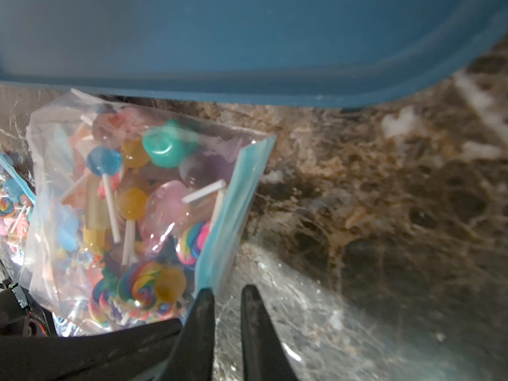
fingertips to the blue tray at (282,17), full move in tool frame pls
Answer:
Right 0.016 m, then up 0.088 m, then forward 0.025 m.
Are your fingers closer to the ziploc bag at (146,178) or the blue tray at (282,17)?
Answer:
The ziploc bag.
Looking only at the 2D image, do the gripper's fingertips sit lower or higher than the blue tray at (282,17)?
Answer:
Lower.
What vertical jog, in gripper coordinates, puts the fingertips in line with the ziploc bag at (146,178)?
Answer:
Up 0.029 m.
